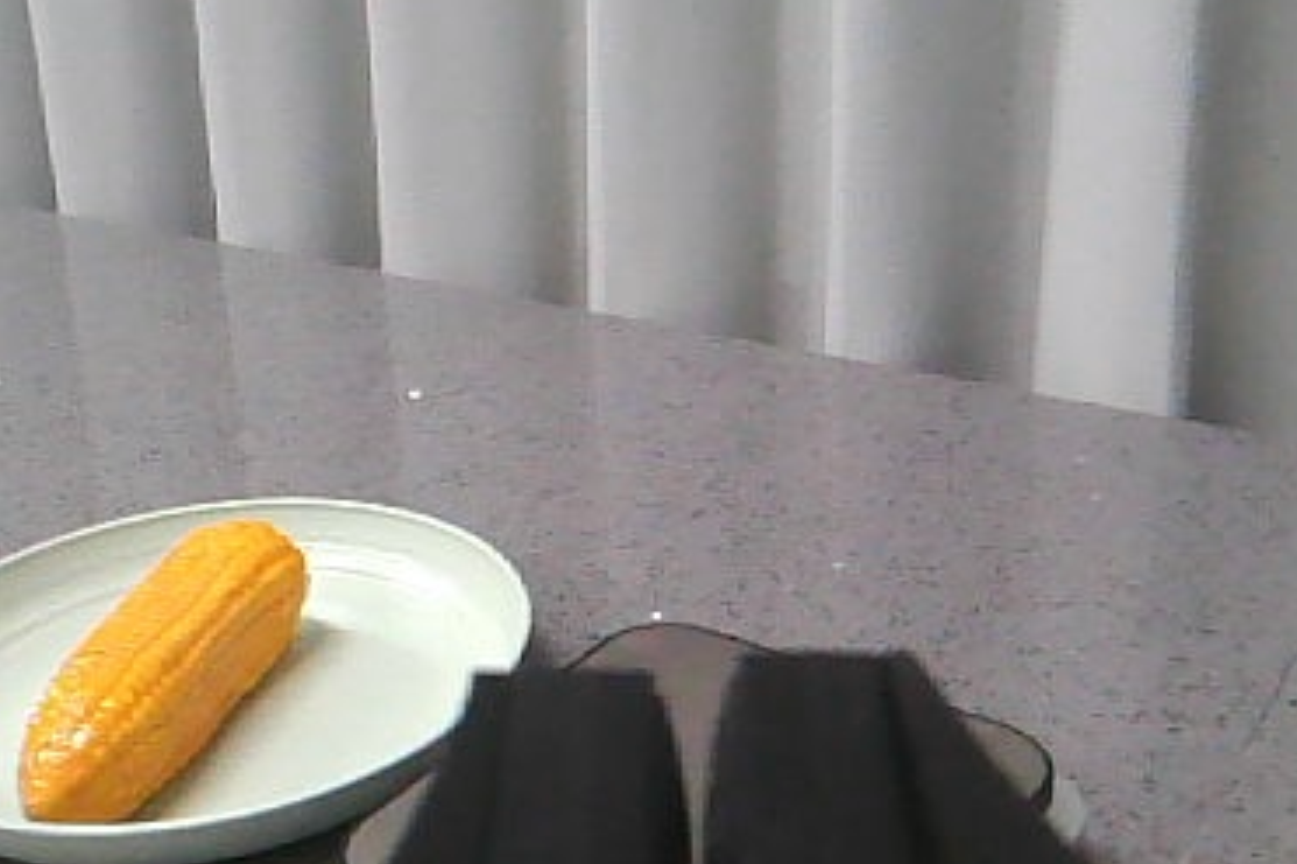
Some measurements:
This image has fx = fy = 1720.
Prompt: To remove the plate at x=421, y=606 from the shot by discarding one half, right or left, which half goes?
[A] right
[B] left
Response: [B]

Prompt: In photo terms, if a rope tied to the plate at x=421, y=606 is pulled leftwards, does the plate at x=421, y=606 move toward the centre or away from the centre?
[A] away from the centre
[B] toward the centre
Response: [A]

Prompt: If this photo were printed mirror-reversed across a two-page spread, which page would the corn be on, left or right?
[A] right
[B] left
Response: [A]

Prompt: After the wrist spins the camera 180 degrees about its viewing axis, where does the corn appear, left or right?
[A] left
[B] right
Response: [B]

